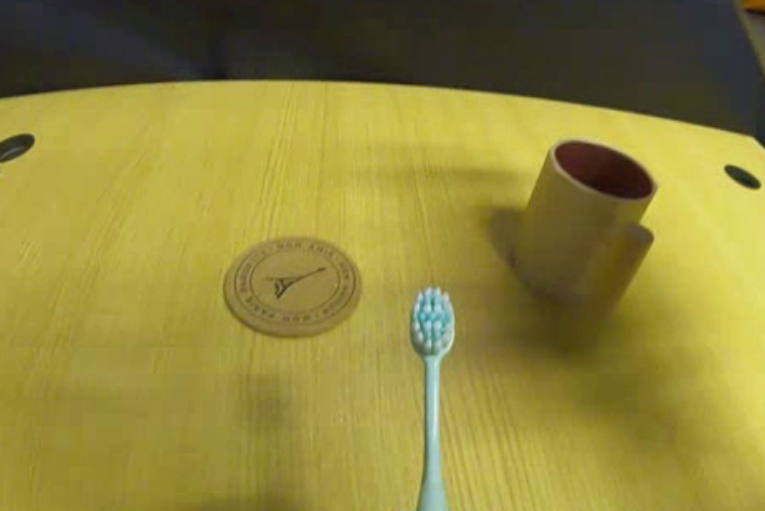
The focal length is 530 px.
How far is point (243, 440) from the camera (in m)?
0.250
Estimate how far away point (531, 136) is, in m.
0.537
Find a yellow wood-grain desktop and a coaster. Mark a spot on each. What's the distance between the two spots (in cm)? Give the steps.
Yellow wood-grain desktop: pixel (42, 429), depth ≈ 22.0 cm
Coaster: pixel (291, 285), depth ≈ 33.2 cm
Difference in the image plane ≈ 15.0 cm
Depth difference = 33.2 - 22.0 = 11.2 cm
Total distance = √(difference in the image plane² + depth difference²) = √(15.0² + 11.2²) = 18.7 cm
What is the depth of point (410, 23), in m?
0.482
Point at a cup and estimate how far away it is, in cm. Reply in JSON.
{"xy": [587, 219], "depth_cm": 31.3}
